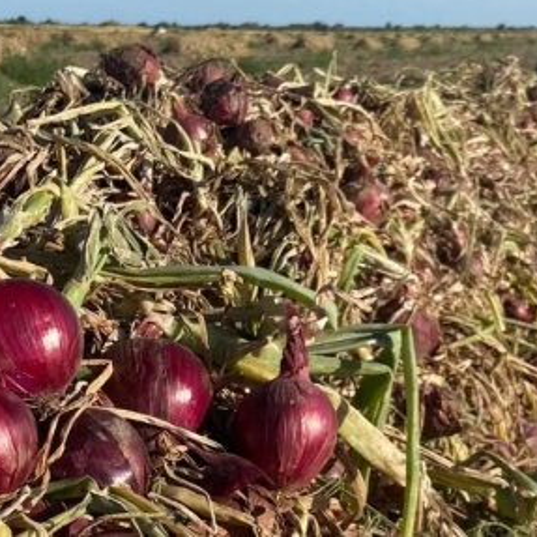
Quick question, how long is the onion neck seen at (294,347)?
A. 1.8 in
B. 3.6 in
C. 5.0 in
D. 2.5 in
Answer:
A
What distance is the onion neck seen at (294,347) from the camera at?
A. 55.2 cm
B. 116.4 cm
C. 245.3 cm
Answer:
B
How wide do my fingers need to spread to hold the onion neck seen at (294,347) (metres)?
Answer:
0.012 m
